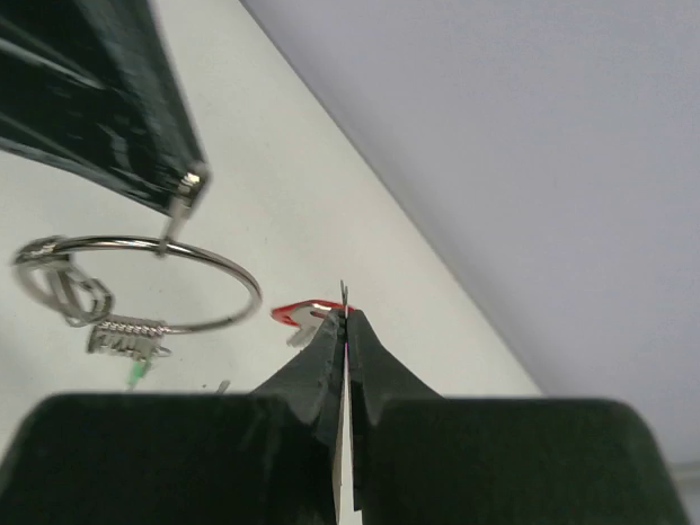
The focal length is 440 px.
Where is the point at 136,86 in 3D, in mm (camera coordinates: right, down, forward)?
(-48, -40, 99)

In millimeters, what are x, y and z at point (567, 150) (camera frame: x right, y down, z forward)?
(309, -159, 619)

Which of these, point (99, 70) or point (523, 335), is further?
point (523, 335)

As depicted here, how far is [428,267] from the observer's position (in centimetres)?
74.0

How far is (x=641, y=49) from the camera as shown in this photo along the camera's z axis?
1.745 ft

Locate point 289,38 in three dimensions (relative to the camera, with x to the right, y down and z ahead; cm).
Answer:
(-11.2, -41.4, 81.0)

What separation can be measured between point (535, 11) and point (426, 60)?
0.542 feet

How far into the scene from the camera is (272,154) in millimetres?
661

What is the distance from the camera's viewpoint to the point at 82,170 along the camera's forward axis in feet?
0.36

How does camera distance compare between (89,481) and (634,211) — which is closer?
(89,481)

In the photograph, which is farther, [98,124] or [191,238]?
[191,238]

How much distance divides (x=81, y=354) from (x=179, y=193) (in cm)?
35.4

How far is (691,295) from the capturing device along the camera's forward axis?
0.60 metres

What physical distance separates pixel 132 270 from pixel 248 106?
0.35m

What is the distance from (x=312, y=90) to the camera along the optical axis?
81.7 cm

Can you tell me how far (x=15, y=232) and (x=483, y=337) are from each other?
2.122 feet

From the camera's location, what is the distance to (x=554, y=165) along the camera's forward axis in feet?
2.08

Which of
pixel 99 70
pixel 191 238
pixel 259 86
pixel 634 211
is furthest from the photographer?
pixel 259 86

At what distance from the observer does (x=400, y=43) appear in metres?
0.70

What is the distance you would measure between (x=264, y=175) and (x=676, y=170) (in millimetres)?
547

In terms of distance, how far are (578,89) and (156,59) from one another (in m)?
0.62

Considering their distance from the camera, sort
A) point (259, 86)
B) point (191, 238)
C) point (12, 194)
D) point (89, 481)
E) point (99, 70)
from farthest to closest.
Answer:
point (259, 86) → point (191, 238) → point (12, 194) → point (99, 70) → point (89, 481)

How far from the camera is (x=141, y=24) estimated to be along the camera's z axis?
0.334ft
